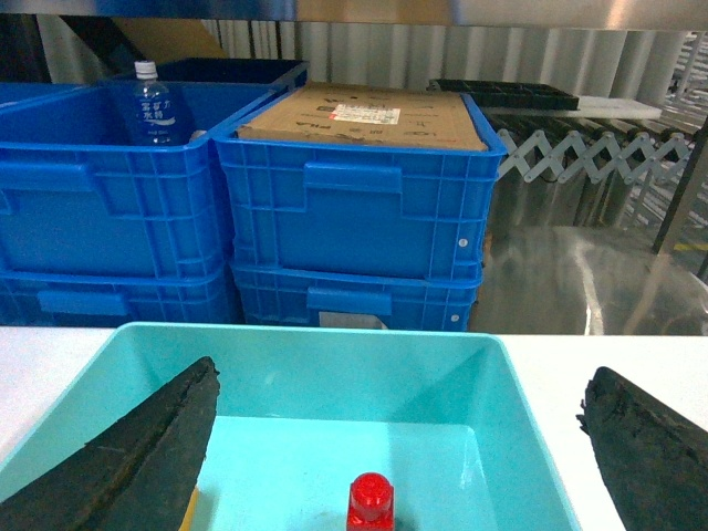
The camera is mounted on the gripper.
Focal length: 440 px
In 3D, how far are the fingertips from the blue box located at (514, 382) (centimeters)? 24.2
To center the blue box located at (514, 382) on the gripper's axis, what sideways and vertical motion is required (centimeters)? right 9.8; down 15.3
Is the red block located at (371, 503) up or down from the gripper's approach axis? down
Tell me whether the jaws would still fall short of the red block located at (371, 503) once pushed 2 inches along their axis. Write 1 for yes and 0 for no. 1
